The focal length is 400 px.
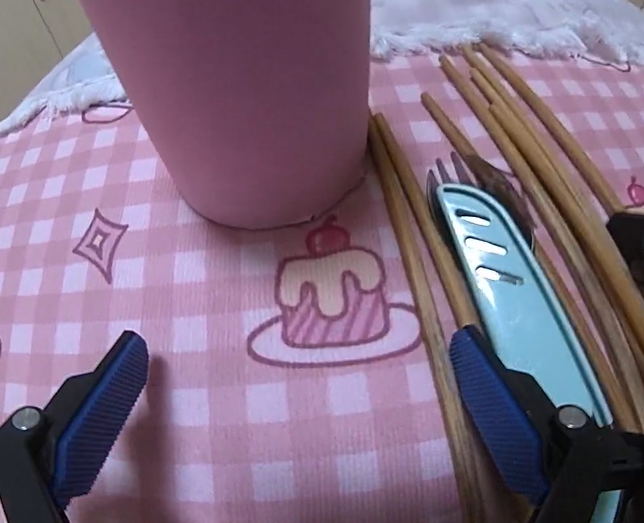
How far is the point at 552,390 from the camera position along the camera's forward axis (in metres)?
0.102

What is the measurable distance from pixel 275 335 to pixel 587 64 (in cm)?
22.9

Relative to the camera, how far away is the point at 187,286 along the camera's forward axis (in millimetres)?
132

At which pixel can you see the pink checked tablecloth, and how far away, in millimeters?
[195, 309], 129 millimeters

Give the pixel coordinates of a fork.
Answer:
(444, 179)

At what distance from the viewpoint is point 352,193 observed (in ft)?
0.481

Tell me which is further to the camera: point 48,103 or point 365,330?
point 48,103

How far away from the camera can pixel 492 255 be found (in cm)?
12.1

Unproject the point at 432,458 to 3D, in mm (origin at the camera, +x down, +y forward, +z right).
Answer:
(58, 106, 33)

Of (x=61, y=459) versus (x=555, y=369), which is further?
(x=555, y=369)

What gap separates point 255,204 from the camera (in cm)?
12.7

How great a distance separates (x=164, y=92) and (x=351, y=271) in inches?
3.15

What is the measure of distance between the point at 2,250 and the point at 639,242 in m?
0.261

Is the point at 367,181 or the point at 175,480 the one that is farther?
the point at 367,181

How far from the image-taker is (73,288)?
132mm

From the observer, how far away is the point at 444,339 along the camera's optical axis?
121 millimetres

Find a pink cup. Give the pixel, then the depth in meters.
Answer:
(229, 47), 0.074 meters

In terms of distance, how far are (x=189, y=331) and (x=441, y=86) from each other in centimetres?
15.1

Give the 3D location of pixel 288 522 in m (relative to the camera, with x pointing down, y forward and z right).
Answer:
(0.076, 0.098, -0.008)

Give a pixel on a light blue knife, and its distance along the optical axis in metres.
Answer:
(517, 283), 0.117 metres

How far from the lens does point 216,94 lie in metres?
0.086
